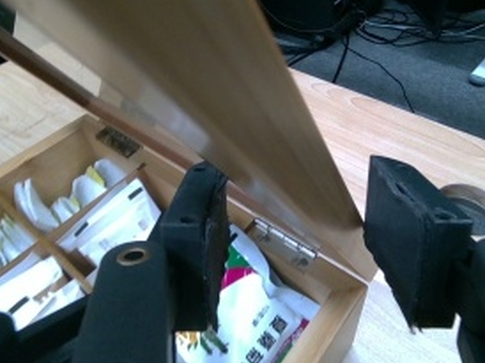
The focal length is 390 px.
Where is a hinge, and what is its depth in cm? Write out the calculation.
Position in the image: (280, 243)
Edges: (254, 227), (310, 261)
Apparent span = √((310 - 254)² + (261 - 227)²) = 66 px
Physical span ≈ 3.4 cm
Depth = focal length × physical span / apparent span = 390 × 3.4 / 66 = 20.1 cm
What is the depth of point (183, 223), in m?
0.071
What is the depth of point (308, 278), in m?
0.182
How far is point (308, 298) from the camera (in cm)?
19.1
